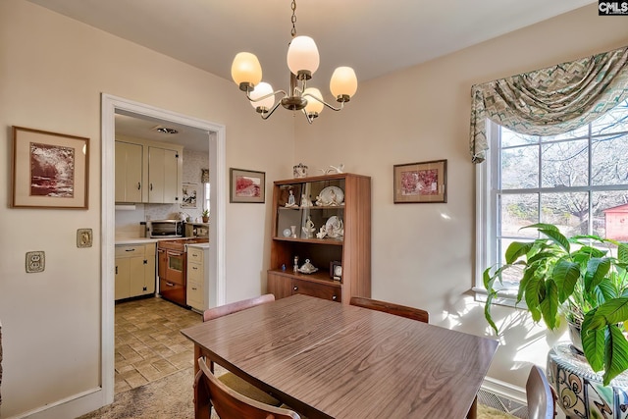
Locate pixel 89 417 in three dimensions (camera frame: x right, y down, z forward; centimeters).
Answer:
(-147, 137, 190)

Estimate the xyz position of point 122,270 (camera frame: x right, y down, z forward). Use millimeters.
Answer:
(-2788, 884, 4207)

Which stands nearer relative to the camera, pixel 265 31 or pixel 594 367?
pixel 594 367

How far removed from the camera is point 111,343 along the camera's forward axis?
6.78ft

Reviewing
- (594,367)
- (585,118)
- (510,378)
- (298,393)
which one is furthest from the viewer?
(510,378)

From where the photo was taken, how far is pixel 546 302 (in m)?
1.41

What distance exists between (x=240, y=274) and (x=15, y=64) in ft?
7.14

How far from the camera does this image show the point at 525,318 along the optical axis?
1979 millimetres

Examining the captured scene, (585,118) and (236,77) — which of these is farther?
(585,118)

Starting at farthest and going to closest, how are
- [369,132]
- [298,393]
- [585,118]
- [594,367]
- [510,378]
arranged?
[369,132] > [510,378] > [585,118] > [594,367] > [298,393]

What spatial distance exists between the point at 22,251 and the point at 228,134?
1707 mm

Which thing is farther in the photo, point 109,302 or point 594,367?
point 109,302

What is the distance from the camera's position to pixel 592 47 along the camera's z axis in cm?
178

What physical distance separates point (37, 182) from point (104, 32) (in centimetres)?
114

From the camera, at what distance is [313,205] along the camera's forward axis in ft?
9.68

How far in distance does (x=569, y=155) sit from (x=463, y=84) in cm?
89

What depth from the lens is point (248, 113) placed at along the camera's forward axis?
9.76ft

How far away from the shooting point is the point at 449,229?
232 centimetres

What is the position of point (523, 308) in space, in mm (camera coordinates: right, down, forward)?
(1425, 674, 1969)

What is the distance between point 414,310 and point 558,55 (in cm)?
190

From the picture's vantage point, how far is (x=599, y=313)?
46.3 inches

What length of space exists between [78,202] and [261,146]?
65.4 inches

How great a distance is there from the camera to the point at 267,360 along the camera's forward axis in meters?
1.15
